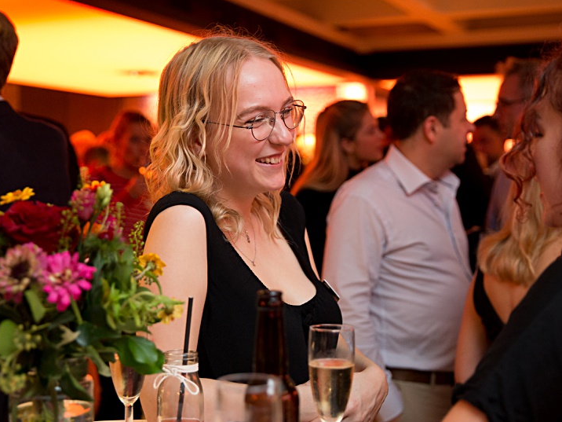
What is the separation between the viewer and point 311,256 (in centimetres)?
212

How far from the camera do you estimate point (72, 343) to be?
1070mm

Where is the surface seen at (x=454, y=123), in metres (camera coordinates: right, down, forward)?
(0.72, -0.36, 3.22)

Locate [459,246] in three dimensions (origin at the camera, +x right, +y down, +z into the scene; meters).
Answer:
(0.74, 0.15, 3.21)

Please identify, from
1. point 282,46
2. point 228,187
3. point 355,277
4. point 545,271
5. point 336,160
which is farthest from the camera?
point 282,46

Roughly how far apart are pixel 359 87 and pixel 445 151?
243 inches

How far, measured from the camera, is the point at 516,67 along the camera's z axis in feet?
12.3

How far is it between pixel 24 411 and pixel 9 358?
118mm

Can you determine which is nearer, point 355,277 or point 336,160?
point 355,277

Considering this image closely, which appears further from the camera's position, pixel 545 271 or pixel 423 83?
pixel 423 83

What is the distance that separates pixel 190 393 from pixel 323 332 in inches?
9.7

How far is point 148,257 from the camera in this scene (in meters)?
1.19

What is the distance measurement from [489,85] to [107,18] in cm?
565

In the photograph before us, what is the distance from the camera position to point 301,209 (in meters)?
2.15

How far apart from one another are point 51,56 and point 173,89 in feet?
22.5

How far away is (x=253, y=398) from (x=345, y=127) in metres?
3.15

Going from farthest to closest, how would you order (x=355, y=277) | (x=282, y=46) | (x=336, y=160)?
(x=282, y=46)
(x=336, y=160)
(x=355, y=277)

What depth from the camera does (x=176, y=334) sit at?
1492 millimetres

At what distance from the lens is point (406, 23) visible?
7.73m

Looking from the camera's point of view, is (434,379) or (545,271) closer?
(545,271)

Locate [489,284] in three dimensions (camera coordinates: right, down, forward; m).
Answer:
(0.67, 0.24, 2.51)

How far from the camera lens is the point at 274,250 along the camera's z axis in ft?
6.24

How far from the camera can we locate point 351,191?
3008mm
